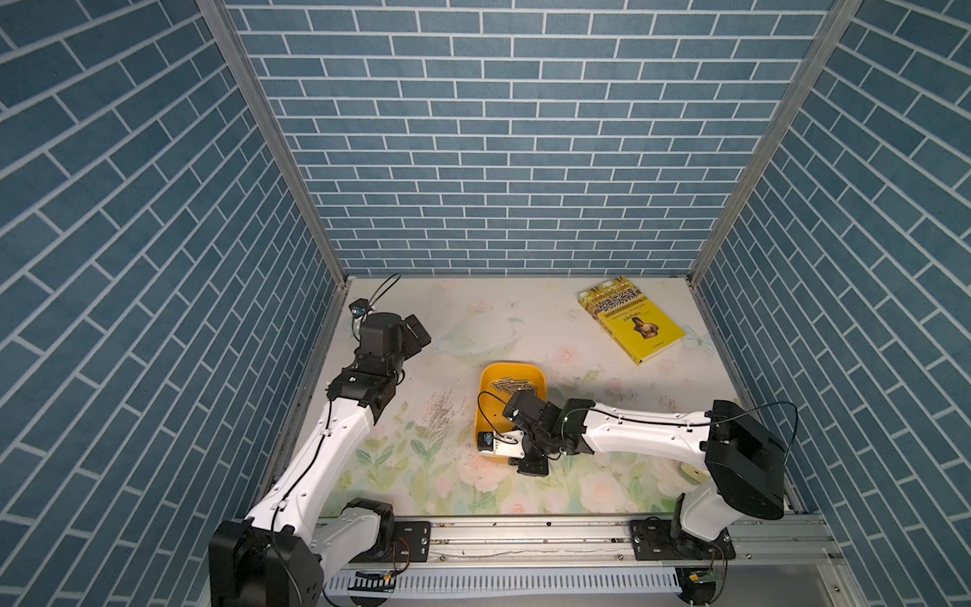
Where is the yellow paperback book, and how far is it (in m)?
(645, 332), 1.054 m
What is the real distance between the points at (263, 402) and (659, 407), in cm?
96.2
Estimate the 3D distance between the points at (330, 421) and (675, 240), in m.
1.09
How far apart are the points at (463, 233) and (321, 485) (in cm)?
82.7
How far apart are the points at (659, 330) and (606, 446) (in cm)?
58.9
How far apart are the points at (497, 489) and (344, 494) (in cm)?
33.4
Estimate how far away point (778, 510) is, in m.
0.43
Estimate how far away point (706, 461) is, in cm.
44.2
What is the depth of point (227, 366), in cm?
76.1
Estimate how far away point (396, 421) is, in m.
0.92
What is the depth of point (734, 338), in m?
1.08
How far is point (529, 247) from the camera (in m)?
1.18
